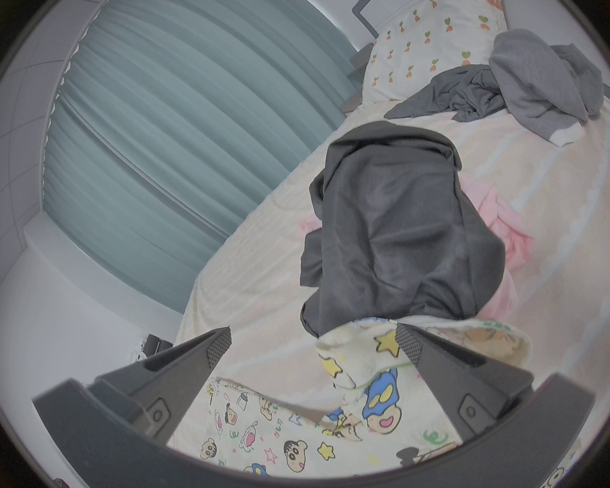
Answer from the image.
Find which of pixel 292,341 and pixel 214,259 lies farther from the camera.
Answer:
That's pixel 214,259.
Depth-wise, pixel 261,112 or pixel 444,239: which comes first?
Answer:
Pixel 444,239 is closer.
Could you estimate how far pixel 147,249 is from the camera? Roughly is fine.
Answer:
Approximately 141 centimetres.
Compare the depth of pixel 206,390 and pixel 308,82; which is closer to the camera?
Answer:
It looks like pixel 206,390 is nearer.
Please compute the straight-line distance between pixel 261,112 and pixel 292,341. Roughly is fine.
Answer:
Around 123 centimetres.
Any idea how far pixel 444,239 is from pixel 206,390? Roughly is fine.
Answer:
That's roughly 56 centimetres.
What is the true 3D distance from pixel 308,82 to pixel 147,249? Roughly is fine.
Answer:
Roughly 205 centimetres in a straight line.
